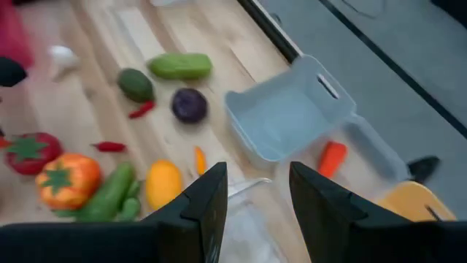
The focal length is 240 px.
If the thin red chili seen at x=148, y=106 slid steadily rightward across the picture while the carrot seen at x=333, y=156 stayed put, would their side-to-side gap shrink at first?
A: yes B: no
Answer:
A
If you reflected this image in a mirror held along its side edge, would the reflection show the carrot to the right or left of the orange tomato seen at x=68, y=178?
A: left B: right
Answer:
A
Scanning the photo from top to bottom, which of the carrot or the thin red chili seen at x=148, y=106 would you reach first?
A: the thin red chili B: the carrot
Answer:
A
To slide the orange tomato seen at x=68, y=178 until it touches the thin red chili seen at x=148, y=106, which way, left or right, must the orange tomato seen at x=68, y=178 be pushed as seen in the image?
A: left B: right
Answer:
B
